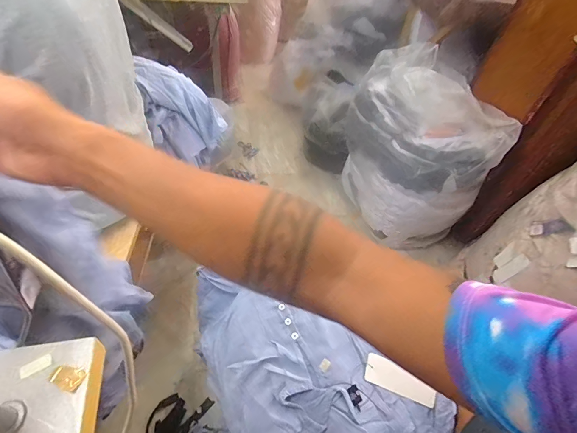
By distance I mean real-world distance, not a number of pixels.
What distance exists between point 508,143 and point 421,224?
0.419 meters

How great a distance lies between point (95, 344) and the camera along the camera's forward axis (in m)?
0.351

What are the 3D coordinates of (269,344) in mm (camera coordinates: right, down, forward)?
(-31, 208, 533)

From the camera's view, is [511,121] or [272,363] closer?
[272,363]

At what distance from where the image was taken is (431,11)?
1.342 meters

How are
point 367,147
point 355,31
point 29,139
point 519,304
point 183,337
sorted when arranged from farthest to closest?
point 355,31, point 367,147, point 183,337, point 29,139, point 519,304

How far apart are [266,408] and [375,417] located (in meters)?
0.166

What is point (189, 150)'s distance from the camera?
1013mm

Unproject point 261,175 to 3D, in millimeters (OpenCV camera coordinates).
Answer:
(-123, -192, 1526)

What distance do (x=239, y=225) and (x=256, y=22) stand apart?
2.417 meters

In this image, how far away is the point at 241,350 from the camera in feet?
1.767

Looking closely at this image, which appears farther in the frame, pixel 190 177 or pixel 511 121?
pixel 511 121

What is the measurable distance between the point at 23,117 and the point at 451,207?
1327 mm

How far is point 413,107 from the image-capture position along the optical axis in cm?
116.2

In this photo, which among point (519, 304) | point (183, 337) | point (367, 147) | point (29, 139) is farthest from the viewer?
point (367, 147)

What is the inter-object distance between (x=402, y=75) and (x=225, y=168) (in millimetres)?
886

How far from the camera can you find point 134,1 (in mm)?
1189

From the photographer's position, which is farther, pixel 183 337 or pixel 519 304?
pixel 183 337

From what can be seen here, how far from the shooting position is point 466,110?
41.47 inches

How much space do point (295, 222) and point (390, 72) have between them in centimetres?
117.1

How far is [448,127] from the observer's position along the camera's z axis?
43.92 inches

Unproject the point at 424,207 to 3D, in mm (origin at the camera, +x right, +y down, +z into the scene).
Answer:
(525, -35, 1264)

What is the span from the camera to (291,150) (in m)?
1.929
